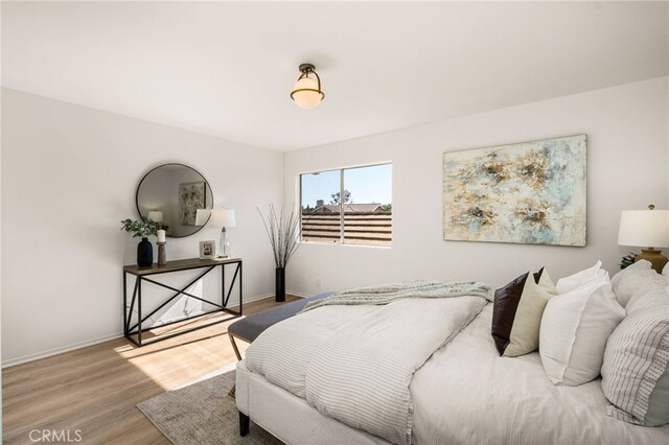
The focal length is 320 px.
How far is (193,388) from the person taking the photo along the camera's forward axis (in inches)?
94.0

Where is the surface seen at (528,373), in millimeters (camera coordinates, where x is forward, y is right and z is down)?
(1320, 812, 632)

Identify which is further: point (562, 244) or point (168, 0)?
point (562, 244)

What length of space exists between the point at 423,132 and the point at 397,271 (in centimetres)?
176

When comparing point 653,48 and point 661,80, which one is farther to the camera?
point 661,80

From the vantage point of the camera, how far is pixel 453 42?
2.05 metres

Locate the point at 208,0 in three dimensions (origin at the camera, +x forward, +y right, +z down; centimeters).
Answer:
(168, -67, -118)

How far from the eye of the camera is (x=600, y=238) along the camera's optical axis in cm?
281

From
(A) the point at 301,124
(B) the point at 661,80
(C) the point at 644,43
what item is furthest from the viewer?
(A) the point at 301,124

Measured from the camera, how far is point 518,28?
6.29 ft

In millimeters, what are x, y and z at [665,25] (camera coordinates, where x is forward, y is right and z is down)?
(1889, 1981, -1180)

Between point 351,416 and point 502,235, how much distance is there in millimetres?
2666

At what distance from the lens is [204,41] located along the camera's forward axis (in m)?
2.04

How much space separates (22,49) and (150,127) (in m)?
1.52

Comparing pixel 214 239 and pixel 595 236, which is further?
pixel 214 239

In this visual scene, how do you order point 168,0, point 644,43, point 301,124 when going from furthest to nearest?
point 301,124, point 644,43, point 168,0

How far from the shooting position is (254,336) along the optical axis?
2234mm

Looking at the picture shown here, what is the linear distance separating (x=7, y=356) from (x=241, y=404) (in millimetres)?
2480

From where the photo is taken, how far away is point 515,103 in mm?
3143

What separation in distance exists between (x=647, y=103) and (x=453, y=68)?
170cm

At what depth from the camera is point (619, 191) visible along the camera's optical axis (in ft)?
8.95

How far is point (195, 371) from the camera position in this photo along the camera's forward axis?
2.66 meters

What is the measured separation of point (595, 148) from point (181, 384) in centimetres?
402
